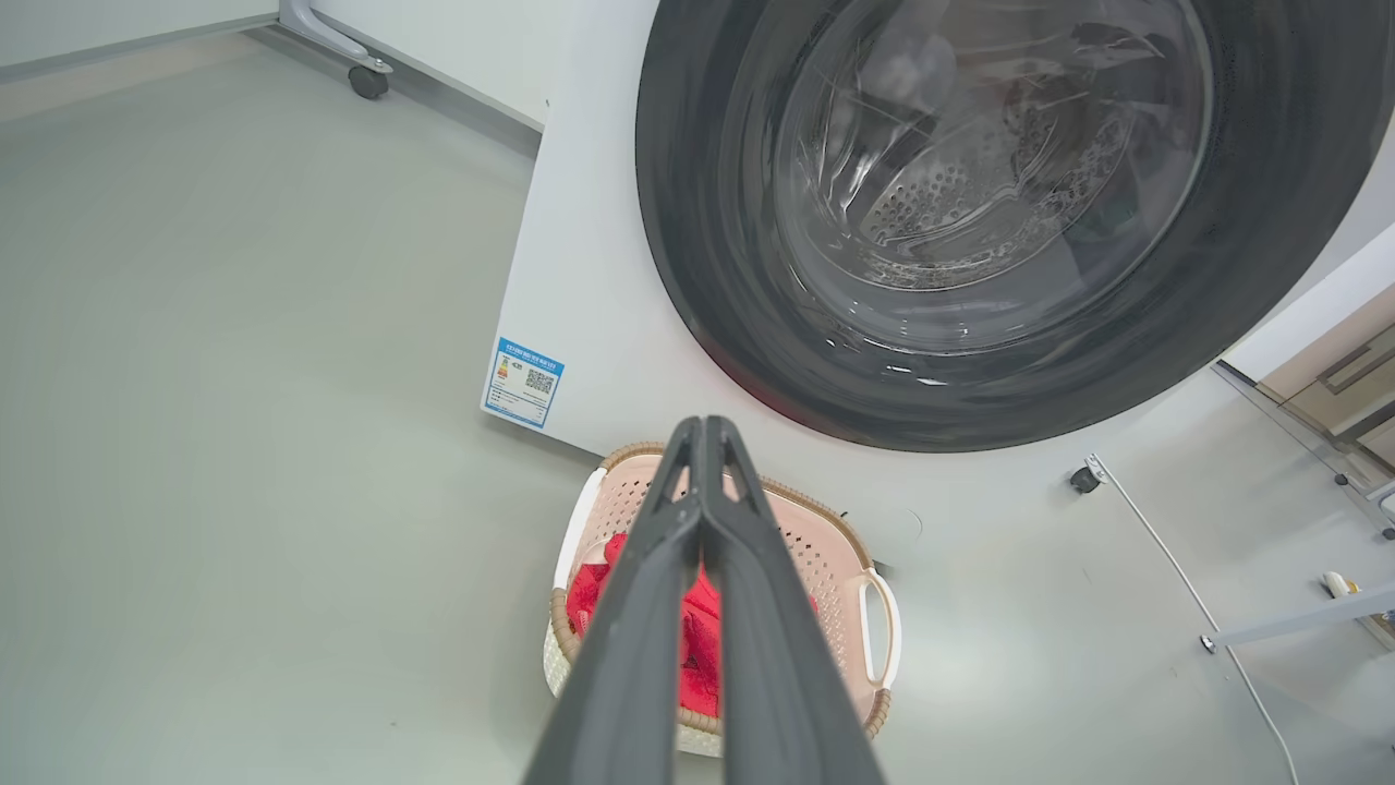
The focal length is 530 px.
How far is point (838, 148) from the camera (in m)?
0.407
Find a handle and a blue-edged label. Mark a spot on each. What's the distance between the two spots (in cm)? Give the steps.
Handle: at (874, 579), depth: about 52.6 cm
Blue-edged label: at (525, 377), depth: about 57.2 cm
Difference in the image plane: about 41.5 cm
Depth difference = 57.2 - 52.6 = 4.6 cm
Distance = sqrt(difference in the image plane^2 + depth difference^2) = sqrt(41.5^2 + 4.6^2) = 41.8 cm
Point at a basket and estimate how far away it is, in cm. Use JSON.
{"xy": [825, 546], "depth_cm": 56.7}
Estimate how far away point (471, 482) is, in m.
0.589
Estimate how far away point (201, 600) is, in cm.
41.0
